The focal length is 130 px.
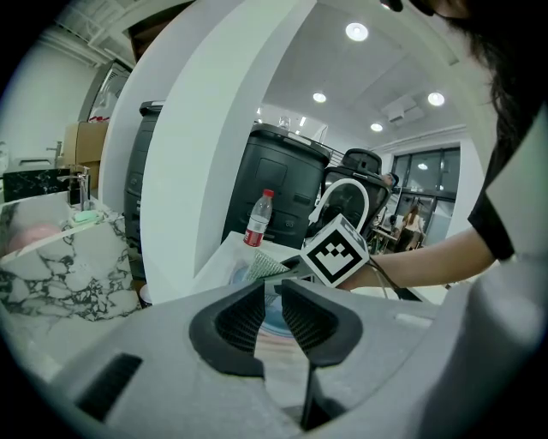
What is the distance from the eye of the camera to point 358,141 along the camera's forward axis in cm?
498.9

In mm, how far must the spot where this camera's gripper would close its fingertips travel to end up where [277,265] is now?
124

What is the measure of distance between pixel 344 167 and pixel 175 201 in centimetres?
99.2

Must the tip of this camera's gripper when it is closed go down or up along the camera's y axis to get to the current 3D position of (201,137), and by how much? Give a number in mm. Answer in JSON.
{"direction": "up", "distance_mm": 239}

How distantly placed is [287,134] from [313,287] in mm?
685

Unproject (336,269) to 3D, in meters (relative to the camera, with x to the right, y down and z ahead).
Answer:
(0.078, 0.066, 0.147)

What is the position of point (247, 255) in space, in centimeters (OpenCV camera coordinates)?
(-8.7, 13.2, 42.4)

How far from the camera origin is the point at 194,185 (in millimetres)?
277

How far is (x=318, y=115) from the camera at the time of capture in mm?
4675

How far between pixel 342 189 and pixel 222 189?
0.862 metres

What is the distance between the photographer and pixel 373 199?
0.786 m

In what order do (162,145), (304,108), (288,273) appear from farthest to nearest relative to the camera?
(304,108), (162,145), (288,273)

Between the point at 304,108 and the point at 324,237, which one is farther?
the point at 304,108

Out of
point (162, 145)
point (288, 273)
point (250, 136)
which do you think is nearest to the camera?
point (288, 273)

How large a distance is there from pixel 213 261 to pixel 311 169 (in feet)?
2.253

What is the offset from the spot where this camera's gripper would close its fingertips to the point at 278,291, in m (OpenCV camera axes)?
(0.001, 0.071, 0.090)

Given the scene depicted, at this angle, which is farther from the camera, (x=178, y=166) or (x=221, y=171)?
(x=221, y=171)

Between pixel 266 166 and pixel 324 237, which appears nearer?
pixel 324 237

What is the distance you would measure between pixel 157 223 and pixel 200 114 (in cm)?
31.3

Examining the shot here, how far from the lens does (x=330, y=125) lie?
4894 mm

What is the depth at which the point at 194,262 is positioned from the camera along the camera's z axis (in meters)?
0.328

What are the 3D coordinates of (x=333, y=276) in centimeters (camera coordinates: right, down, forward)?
(7.6, 7.5, 14.7)

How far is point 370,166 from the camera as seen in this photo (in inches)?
29.64

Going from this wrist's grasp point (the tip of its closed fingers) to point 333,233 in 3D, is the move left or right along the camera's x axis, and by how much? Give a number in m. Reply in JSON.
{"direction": "right", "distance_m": 0.066}

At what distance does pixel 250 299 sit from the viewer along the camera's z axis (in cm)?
8.4

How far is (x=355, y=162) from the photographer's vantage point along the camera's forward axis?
792 millimetres

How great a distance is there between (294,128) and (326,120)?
1.496 m
